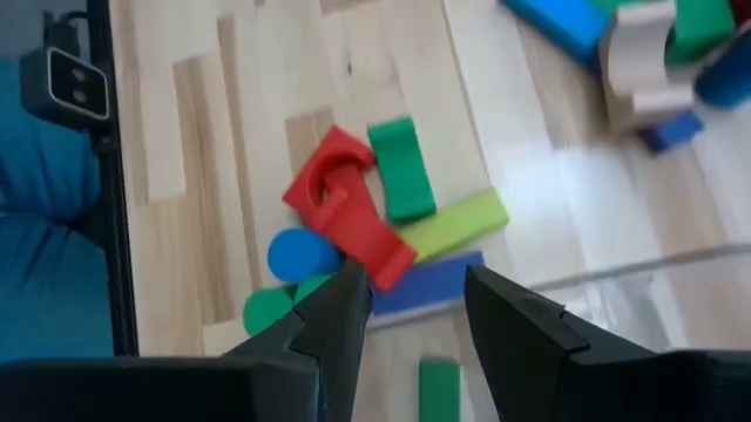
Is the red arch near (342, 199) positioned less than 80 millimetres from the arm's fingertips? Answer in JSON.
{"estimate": false}
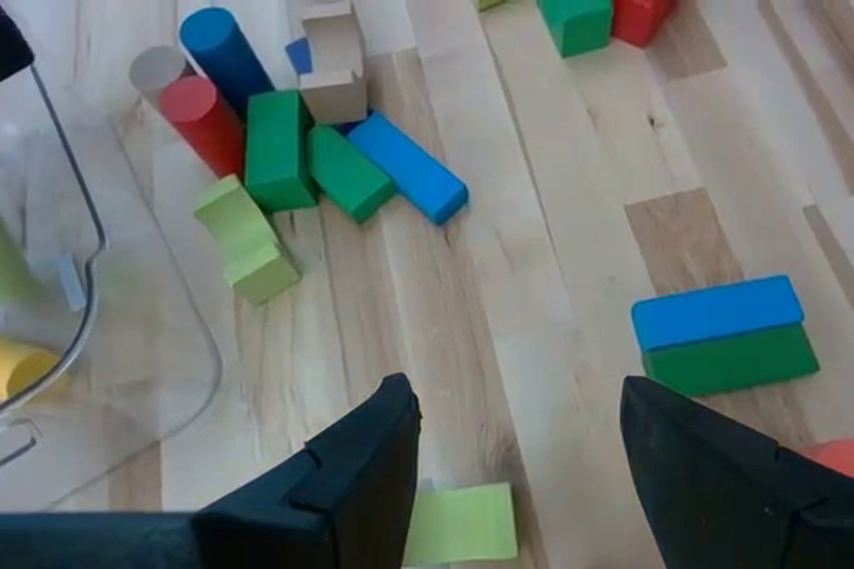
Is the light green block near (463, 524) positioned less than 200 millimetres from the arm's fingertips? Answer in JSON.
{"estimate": true}
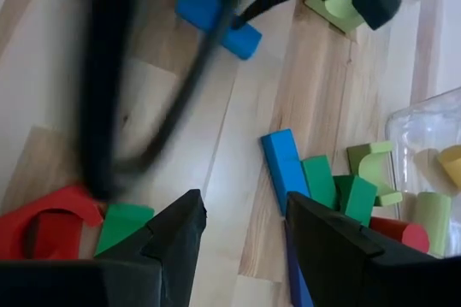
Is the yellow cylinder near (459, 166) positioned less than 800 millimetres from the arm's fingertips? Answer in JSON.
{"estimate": true}
